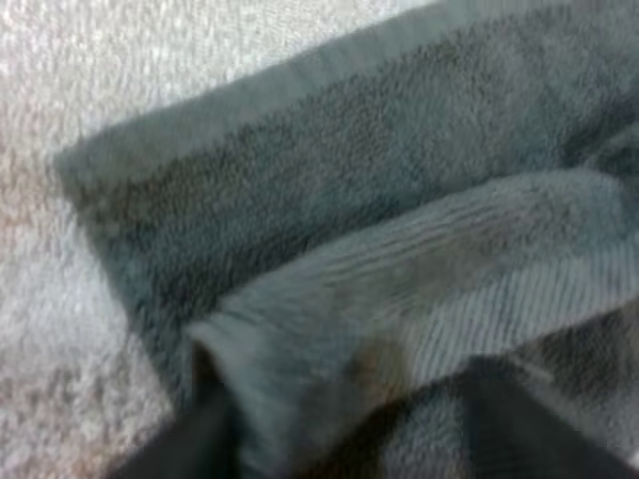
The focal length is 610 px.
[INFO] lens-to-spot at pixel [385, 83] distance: 131mm
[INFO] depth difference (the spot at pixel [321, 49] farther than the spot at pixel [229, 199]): 47mm
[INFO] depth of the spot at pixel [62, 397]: 136mm
